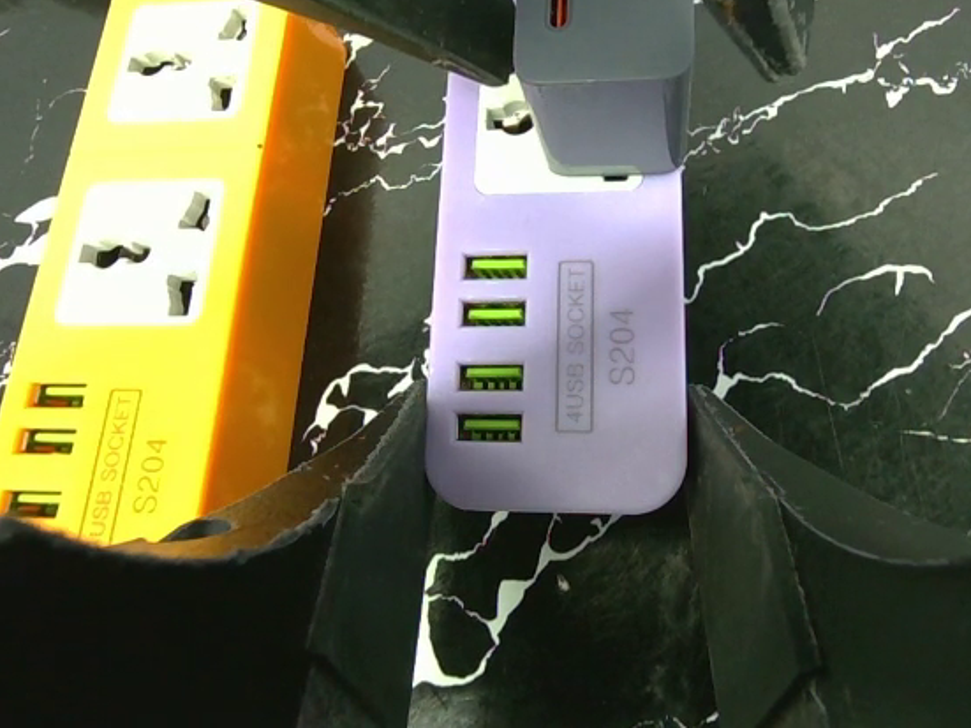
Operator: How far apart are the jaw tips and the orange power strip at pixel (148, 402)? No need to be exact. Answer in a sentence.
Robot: Measured from the fingertips, the orange power strip at pixel (148, 402) is 0.08 m away.
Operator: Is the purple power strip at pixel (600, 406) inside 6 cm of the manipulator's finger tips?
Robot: Yep
